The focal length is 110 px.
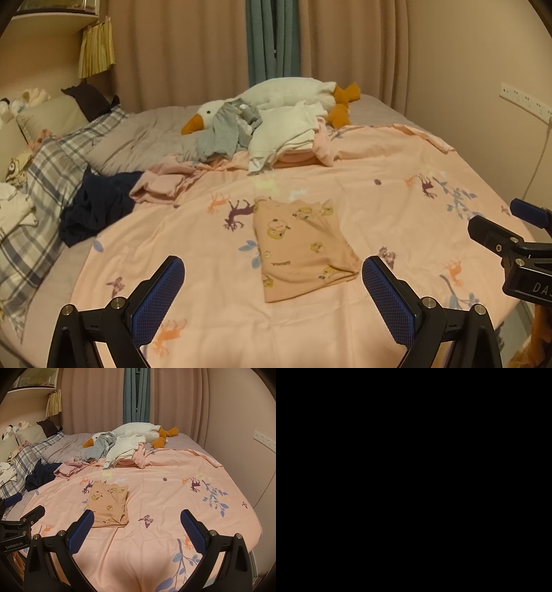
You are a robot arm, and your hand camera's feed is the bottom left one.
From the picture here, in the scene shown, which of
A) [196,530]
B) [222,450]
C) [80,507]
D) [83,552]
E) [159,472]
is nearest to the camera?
[196,530]

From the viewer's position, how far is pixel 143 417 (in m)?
1.206

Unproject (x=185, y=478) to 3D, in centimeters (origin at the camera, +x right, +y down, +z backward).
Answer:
(27.8, -1.3, -58.7)

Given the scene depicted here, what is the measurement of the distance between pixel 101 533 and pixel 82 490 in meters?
0.292

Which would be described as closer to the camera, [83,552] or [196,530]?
[196,530]

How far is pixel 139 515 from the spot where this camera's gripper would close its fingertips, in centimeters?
28.5

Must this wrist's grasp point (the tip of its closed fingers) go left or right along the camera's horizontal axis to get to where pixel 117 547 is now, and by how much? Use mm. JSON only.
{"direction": "left", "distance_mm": 68}

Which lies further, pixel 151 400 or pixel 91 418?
pixel 91 418

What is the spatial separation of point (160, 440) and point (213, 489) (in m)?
0.589

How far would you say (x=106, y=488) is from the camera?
479 mm

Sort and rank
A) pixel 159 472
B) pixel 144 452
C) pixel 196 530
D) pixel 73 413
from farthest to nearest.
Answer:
pixel 73 413 > pixel 144 452 > pixel 159 472 > pixel 196 530

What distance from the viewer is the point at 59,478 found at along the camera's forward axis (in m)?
0.578

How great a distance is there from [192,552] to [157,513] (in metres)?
0.207

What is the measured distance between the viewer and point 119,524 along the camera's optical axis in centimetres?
34.6

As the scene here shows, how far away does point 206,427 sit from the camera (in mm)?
1214

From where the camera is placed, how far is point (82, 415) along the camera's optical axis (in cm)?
117.3

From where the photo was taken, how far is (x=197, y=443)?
138.7 cm

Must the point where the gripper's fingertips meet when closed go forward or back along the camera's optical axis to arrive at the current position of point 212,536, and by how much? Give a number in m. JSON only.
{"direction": "back", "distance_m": 0.072}

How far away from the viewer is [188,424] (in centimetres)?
122.5

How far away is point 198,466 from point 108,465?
0.625m

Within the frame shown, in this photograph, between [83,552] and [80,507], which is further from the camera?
[80,507]

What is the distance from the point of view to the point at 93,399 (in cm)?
104.6

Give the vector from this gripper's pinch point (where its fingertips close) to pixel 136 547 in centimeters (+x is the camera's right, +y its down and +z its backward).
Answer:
(-0.8, 17.3, -15.9)

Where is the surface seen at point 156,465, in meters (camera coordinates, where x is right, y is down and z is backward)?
(0.121, -0.104, -0.708)

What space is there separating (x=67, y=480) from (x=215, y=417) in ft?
5.924

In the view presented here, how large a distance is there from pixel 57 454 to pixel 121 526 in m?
0.922

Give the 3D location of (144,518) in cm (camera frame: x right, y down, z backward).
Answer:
(2.3, 14.3, -38.3)
